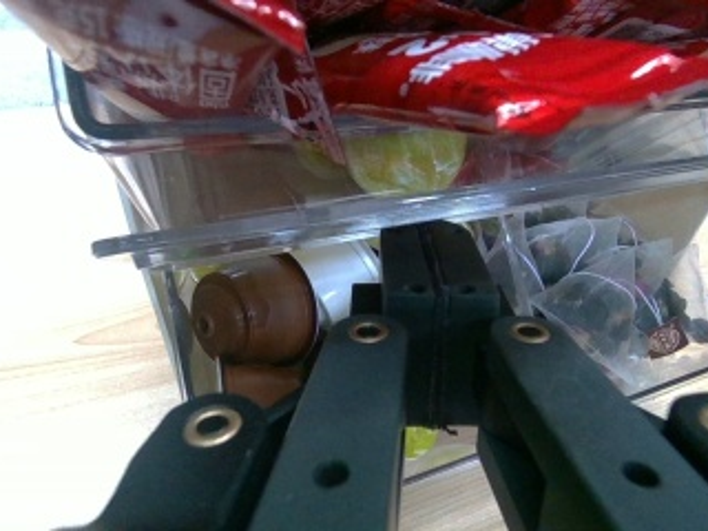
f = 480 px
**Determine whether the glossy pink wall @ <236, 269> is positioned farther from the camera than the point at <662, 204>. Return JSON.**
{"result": null}

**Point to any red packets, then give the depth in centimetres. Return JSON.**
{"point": [540, 67], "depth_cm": 4.6}

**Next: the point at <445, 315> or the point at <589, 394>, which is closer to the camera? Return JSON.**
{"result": "point at <589, 394>"}

